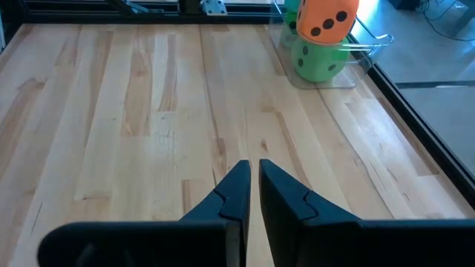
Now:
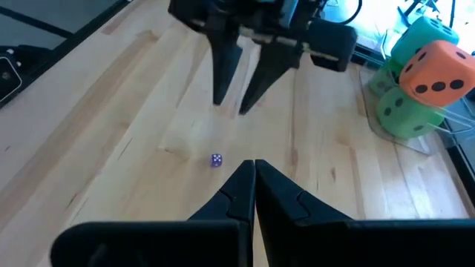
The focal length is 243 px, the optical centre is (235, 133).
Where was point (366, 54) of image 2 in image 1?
[267, 12]
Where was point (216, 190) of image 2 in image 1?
[148, 215]
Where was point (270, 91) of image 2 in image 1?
[181, 89]
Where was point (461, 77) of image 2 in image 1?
[341, 8]
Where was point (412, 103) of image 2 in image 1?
[315, 47]
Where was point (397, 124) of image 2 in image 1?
[312, 71]
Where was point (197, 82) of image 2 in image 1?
[101, 112]
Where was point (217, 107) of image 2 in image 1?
[128, 130]
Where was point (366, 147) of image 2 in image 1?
[291, 105]
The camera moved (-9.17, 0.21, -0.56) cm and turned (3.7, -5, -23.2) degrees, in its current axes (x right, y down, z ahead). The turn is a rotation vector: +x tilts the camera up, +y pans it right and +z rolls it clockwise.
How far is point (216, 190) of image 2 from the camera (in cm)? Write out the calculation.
Match in image 1: (148, 215)
Lens distortion: small
With the camera's turn undone = (148, 215) rotated by (-3.7, 5, 23.2) degrees = (142, 193)
Shift in x = 142 - 216 = -74 px
Pixels from centre = 142 - 235 = -93 px
Depth = (focal length × move right - pixels from centre × move ahead) / shift = (243 × (-9.17) - (-93) × (-0.56)) / (-74) = (-2228.31 - 52.08) / (-74) = -2280.39 / (-74) = 30.8 cm
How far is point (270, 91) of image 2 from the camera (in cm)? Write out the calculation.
Match in image 1: (181, 89)
Lens distortion: small
With the camera's turn undone = (181, 89) rotated by (-3.7, 5, 23.2) degrees = (221, 92)
Shift in x = 221 - 270 = -49 px
Pixels from centre = 221 - 235 = -14 px
Depth = (focal length × move right - pixels from centre × move ahead) / shift = (243 × (-9.17) - (-14) × (-0.56)) / (-49) = (-2228.31 - 7.84) / (-49) = -2236.15 / (-49) = 45.6 cm
